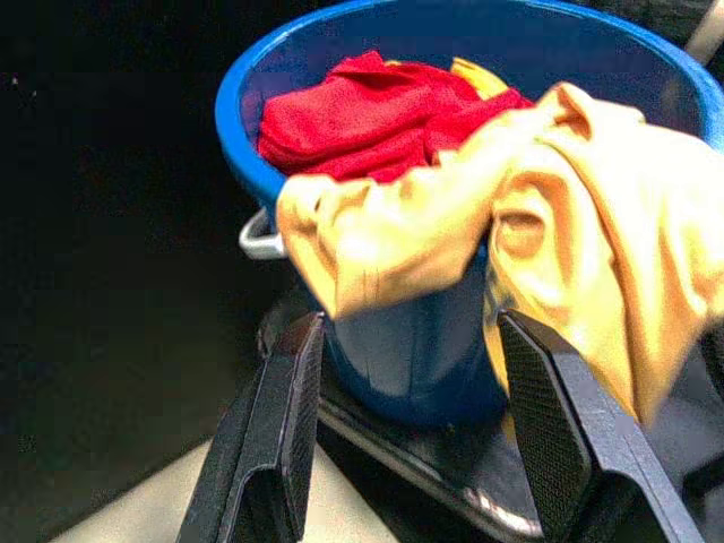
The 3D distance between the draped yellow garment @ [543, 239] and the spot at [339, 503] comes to 64 centimetres.
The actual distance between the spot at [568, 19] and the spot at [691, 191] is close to 24 centimetres.
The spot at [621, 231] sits 18 centimetres from the camera.
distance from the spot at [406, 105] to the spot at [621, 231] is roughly 22 centimetres
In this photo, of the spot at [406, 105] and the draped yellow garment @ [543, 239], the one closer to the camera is the draped yellow garment @ [543, 239].
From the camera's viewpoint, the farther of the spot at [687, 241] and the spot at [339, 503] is the spot at [339, 503].
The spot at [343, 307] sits 19 centimetres from the camera.
